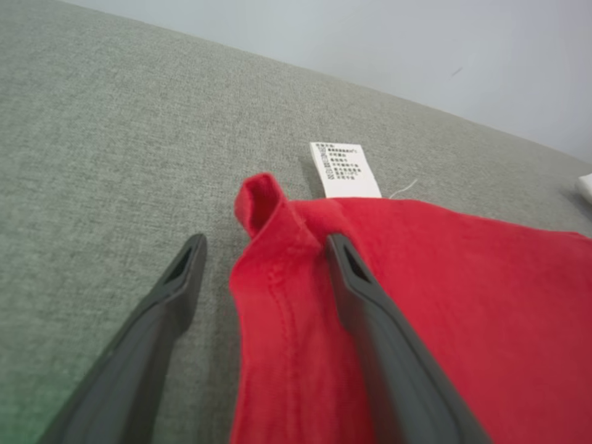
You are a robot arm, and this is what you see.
Prompt: Estimate the distance from the camera to the surface at column 208, row 205. No need to be exact.
Response: Somewhere near 10 cm.

Prompt: What's the camera's distance to the surface at column 464, row 62? No need to be exact.
Response: Around 41 cm.

Prompt: What distance is the surface at column 160, row 222 from the camera at? No need to be exact.
Response: I'd estimate 9 cm.

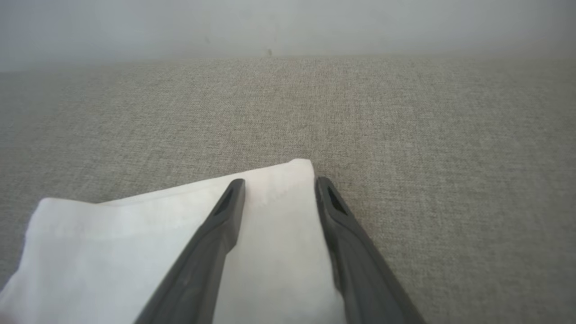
Prompt: Estimate the distance from the camera to the surface at column 488, row 24. No need to be exact.
Response: Somewhere near 20 cm.

